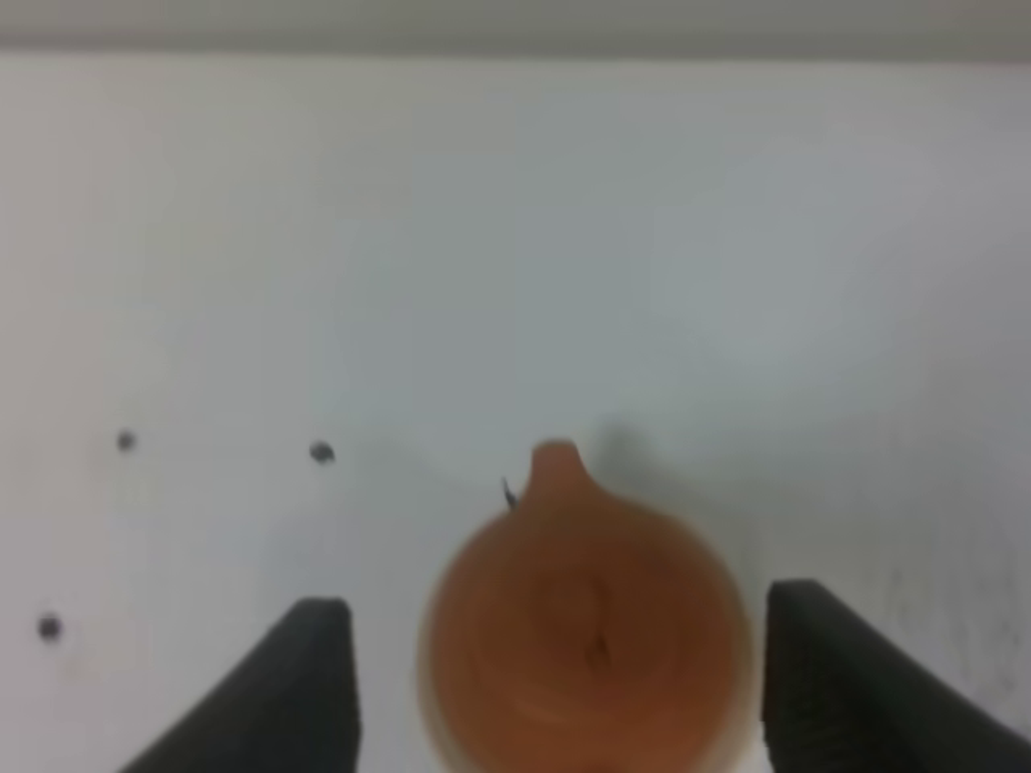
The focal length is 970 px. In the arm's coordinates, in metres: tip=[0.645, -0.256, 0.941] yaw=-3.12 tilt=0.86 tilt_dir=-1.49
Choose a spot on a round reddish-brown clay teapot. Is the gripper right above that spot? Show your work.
Round reddish-brown clay teapot: pixel (585, 648)
Where the gripper would land: (572, 766)
Gap right in the image ≈ 0.006 m
Gap up in the image ≈ 0.029 m
Image right, in the arm's axes = (cos(yaw), sin(yaw)) = (cos(-3.12), sin(-3.12)) = (-1.000, -0.022)
Image up, in the arm's axes = (-sin(yaw), cos(yaw)) = (0.022, -1.000)
Move = gap right × image right + gap up × image up = 0.006 × (-1.000, -0.022) + 0.029 × (0.022, -1.000) = (-0.005, -0.029) m
New position = tip + move = (0.645, -0.256) + (-0.005, -0.029) = (0.640, -0.285) m
Distance to move = √((-0.005)² + (-0.029)²) = 0.029 m
Lined up (within 0.02 m)? 0.029 ≥ 0.02, so no
